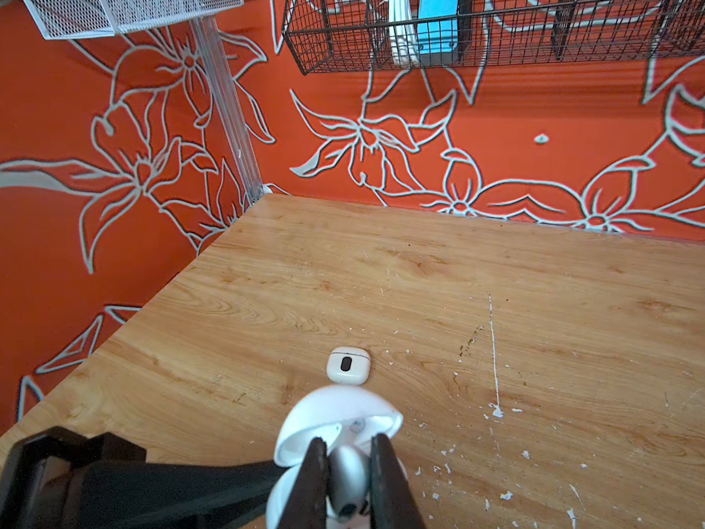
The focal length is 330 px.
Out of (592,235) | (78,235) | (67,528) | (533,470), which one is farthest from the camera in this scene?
(592,235)

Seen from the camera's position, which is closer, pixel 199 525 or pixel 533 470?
pixel 199 525

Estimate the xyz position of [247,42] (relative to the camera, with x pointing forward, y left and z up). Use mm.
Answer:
(641, 207, 410)

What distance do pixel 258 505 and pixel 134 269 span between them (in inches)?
23.53

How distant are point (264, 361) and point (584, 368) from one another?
0.399 metres

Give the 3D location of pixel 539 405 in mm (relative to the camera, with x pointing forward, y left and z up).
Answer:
(361, -206, -145)

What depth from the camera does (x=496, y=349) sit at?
1.370ft

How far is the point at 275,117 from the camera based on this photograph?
716mm

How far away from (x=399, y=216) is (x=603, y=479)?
1.573 ft

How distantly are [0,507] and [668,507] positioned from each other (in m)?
0.445

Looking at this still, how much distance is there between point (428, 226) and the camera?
631 mm

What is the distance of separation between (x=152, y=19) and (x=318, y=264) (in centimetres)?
39.5

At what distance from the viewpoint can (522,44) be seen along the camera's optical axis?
47.5 cm

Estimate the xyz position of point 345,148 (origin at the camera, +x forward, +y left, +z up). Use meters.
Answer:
(0.693, 0.016, 0.231)

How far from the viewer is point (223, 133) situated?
2.431 ft

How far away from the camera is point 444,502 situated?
0.305 metres

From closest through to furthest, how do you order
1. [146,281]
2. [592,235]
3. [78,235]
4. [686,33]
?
[686,33] → [78,235] → [592,235] → [146,281]

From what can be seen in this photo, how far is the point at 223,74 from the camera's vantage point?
687 millimetres

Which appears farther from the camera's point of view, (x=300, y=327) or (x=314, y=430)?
(x=300, y=327)

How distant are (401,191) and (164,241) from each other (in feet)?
1.616

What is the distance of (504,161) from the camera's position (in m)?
0.589

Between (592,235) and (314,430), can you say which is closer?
(314,430)

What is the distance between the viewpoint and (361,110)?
0.634 m
